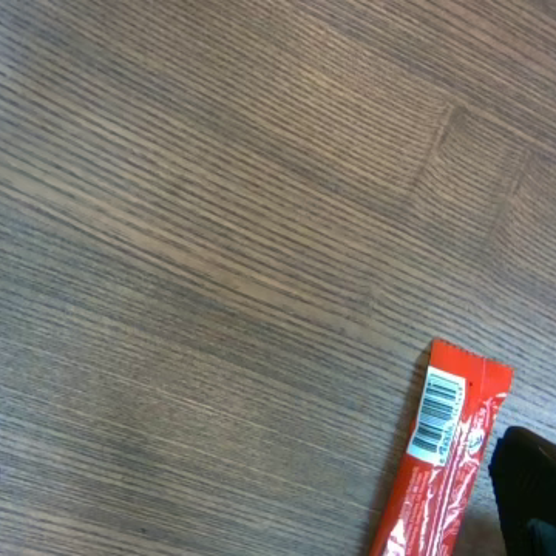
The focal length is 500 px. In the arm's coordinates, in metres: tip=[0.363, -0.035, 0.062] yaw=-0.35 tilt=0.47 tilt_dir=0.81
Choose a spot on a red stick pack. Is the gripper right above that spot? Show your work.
Red stick pack: pixel (467, 383)
Going straight down, the gripper lands at: (201, 373)
Offset right in the image ≈ 0.097 m
Offset up in the image ≈ -0.006 m
Image right, in the arm's axes = (cos(yaw), sin(yaw)) = (cos(-0.35), sin(-0.35)) = (0.939, -0.343)
Image up, in the arm's axes = (-sin(yaw), cos(yaw)) = (0.343, 0.939)
Move = offset right * image right + offset up * image up = 0.097 * (0.939, -0.343) + (-0.006) * (0.343, 0.939) = (0.089, -0.039) m
Goal = tip + move = (0.363, -0.035) + (0.089, -0.039) = (0.452, -0.074) m
Distance to move = sqrt(0.089^2 + (-0.039)^2) = 0.097 m
Lined up (within 0.02 m)? 0.097 >= 0.02, so no
